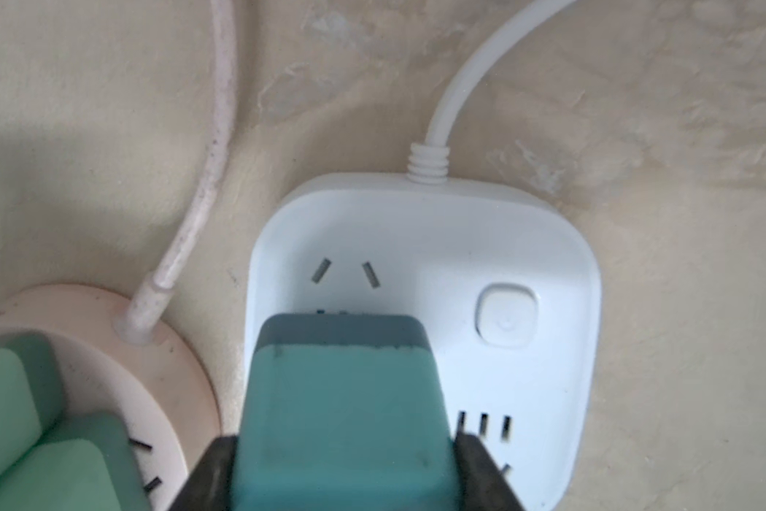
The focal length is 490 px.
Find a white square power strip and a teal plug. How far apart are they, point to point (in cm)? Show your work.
White square power strip: at (461, 253), depth: about 13.2 cm
Teal plug: at (344, 484), depth: about 8.1 cm
Difference in the image plane: about 4.3 cm
Depth difference = 13.2 - 8.1 = 5.1 cm
Straight-line distance = sqrt(difference in the image plane^2 + depth difference^2) = sqrt(4.3^2 + 5.1^2) = 6.7 cm
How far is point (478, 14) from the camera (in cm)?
14.8
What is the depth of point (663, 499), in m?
0.175
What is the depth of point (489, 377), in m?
0.137
